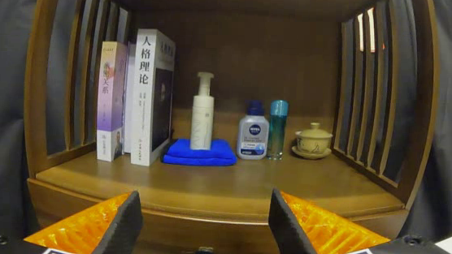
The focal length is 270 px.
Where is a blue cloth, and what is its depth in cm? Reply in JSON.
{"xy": [218, 156], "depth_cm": 47.3}
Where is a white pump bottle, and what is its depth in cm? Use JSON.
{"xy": [203, 101], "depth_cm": 53.1}
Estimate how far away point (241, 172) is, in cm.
44.3
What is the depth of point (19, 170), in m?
0.726
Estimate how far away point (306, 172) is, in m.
0.441
